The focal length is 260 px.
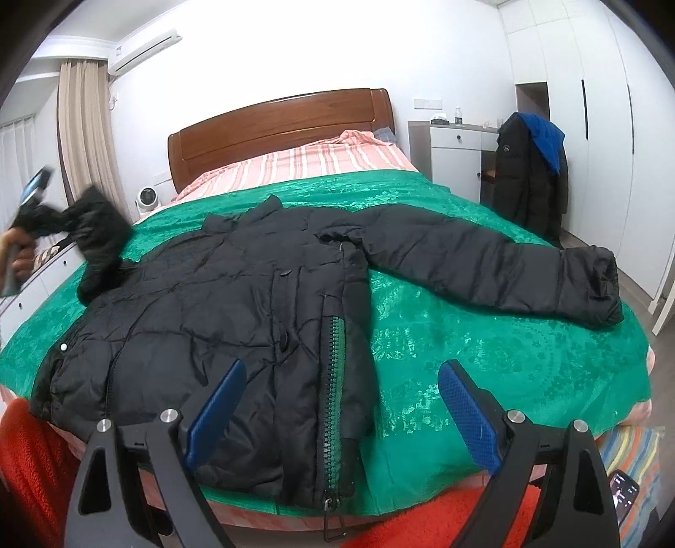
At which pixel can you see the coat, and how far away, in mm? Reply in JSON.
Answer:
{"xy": [236, 304], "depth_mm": 255}

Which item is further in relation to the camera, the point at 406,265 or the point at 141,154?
the point at 141,154

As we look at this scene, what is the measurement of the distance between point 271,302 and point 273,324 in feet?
0.114

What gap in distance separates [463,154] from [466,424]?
222.0cm

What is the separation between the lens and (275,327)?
0.234 meters

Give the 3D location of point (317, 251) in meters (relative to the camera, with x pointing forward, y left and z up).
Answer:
(0.325, 0.028, 0.049)

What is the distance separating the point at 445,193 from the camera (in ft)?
2.125

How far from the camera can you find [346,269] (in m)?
0.277

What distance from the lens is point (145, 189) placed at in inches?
78.24

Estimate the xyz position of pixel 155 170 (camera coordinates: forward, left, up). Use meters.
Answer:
(2.044, 1.976, 1.287)

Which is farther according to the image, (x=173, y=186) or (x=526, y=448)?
(x=173, y=186)

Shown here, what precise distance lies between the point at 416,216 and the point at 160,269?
476 millimetres

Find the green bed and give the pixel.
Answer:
(464,358)

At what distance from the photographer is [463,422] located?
0.079 meters

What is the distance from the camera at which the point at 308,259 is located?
31.0 cm

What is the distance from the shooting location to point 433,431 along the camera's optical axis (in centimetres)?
16.5

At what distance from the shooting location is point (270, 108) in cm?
177.5

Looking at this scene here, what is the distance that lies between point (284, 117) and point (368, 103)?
740 millimetres

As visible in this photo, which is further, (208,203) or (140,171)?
(140,171)
